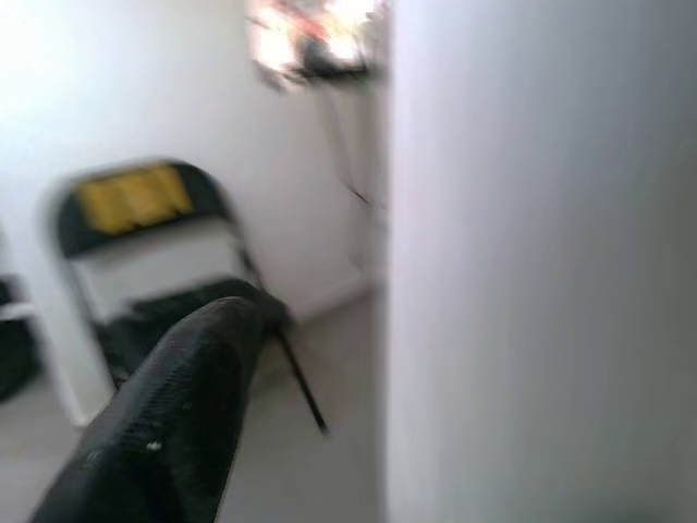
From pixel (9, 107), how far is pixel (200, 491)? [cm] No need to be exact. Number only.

109

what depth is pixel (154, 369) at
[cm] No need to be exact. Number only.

7

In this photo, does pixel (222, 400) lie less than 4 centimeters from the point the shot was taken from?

No

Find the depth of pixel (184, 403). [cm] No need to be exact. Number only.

7

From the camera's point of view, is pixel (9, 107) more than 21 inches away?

Yes

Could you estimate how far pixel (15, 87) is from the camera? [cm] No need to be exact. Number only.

86

